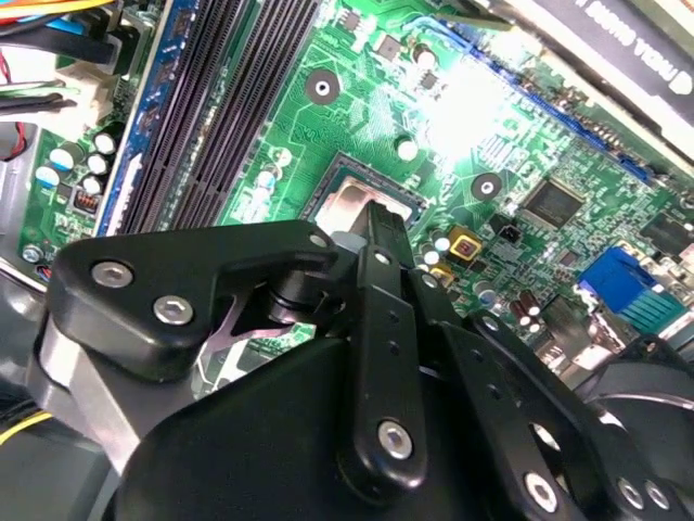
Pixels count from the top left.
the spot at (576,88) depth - 85 millimetres
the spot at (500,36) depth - 85 millimetres
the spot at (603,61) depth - 82 millimetres
